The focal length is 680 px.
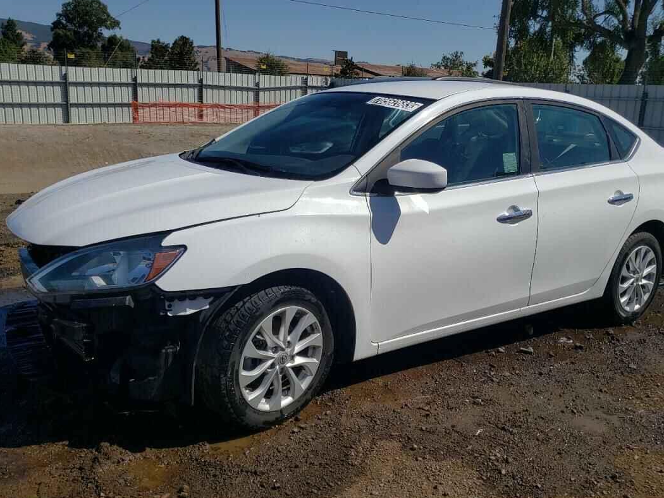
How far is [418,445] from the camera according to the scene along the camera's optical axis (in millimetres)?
3448

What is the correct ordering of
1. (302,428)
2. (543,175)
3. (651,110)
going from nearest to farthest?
1. (302,428)
2. (543,175)
3. (651,110)

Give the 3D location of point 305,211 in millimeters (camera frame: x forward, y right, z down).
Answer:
(3390, -131, -187)

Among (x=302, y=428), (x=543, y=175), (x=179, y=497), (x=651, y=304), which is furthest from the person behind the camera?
(x=651, y=304)

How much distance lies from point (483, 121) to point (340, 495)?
2.42 metres

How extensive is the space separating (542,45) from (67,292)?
114 feet

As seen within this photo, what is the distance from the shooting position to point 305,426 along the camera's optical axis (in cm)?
359

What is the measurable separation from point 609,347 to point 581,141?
149cm

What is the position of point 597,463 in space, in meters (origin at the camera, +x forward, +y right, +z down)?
(3.35, 1.31, 1.06)

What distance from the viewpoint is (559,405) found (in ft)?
13.1

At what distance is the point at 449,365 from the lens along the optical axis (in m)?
4.49

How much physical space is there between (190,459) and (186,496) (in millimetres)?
291

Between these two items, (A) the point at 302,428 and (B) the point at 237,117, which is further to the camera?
(B) the point at 237,117

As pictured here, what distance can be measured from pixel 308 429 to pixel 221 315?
85cm

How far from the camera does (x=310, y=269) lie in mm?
3376

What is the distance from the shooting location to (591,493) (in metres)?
3.10

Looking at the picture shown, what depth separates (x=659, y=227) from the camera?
522cm

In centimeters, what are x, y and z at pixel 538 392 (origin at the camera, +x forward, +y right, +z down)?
(414, 126, 88)

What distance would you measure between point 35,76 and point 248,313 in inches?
987

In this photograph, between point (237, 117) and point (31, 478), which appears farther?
point (237, 117)

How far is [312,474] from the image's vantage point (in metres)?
3.14

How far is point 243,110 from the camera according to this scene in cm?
3067
